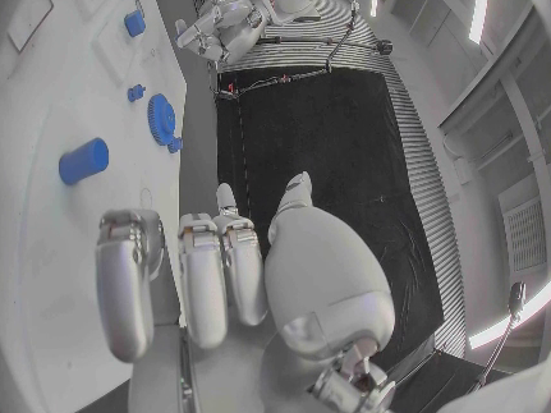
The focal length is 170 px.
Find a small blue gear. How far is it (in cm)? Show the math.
Position in the image: (161, 119)
Edge pixels: (161, 93), (161, 145)
Span in the image = 145 - 93 = 52 px
Real span ≈ 6.1 cm
Distance from the camera = focal length * real span / span in the image = 170 * 6.1 / 52 = 19.9 cm
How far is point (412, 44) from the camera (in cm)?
173.5
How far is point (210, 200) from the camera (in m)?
0.492
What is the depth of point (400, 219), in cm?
99.7
